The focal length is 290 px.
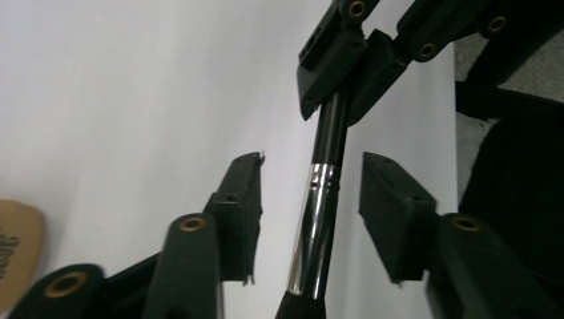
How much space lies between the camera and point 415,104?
24.0 cm

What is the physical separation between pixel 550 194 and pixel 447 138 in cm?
16.2

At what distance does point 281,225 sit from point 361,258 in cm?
6.2

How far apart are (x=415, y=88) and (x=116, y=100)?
0.257 m

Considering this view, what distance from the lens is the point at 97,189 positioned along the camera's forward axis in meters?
0.226

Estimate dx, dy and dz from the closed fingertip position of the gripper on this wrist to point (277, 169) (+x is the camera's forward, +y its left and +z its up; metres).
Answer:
(0.114, 0.014, -0.001)

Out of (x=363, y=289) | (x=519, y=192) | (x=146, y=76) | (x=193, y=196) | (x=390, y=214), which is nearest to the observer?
(x=390, y=214)

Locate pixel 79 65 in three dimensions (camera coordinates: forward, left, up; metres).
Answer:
(0.259, 0.184, 0.084)

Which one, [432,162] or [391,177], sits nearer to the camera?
[391,177]

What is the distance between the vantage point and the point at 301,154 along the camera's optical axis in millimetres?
230

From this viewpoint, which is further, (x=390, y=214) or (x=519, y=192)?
(x=519, y=192)

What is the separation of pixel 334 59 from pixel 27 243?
0.236m

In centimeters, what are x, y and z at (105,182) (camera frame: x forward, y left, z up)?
(22.8, 14.1, -1.9)

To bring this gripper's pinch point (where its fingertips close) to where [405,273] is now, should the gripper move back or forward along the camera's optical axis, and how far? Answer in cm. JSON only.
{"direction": "back", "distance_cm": 3.7}

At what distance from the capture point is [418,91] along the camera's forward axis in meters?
0.243

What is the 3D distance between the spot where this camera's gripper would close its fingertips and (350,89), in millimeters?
41

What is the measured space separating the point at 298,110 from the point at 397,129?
8.2cm

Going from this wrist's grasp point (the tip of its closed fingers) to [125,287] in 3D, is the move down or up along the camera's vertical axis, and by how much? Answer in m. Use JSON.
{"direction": "down", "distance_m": 0.021}

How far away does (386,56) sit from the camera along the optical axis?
10.7 cm

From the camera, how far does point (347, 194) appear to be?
0.724ft

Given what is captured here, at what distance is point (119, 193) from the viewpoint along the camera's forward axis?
225 millimetres

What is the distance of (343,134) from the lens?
112 millimetres

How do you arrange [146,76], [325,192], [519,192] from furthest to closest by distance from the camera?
1. [519,192]
2. [146,76]
3. [325,192]

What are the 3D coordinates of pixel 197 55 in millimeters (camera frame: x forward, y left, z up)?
(258, 77, 93)

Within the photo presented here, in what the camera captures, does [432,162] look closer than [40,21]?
Yes

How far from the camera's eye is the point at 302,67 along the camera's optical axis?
4.78 inches

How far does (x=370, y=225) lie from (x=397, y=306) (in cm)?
14.0
